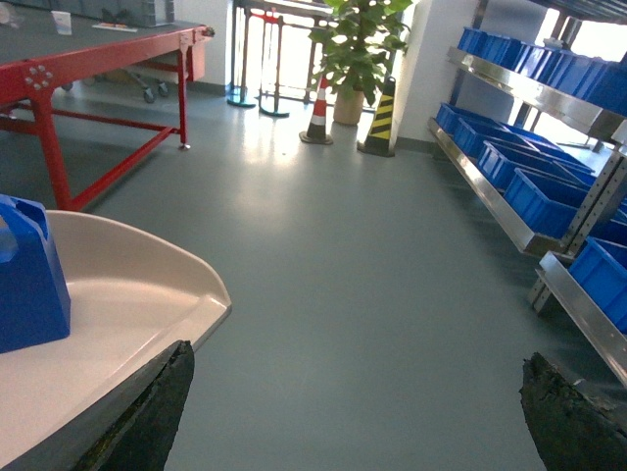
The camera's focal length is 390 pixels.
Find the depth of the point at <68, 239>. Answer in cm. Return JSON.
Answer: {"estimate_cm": 29}
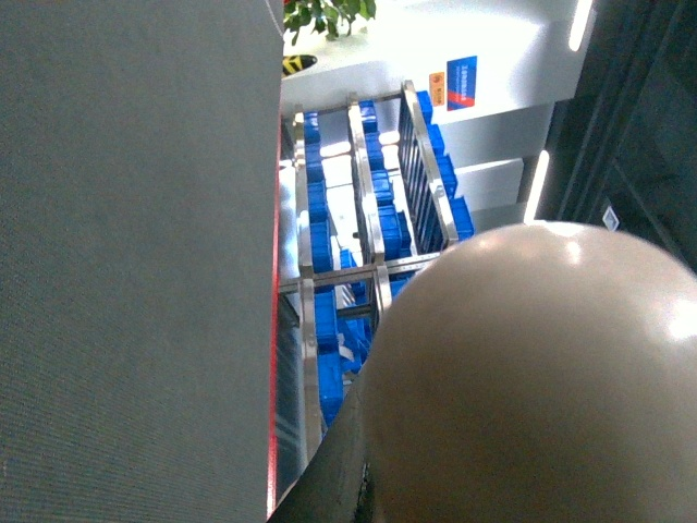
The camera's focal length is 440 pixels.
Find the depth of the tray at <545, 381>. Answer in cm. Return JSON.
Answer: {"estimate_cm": 6}
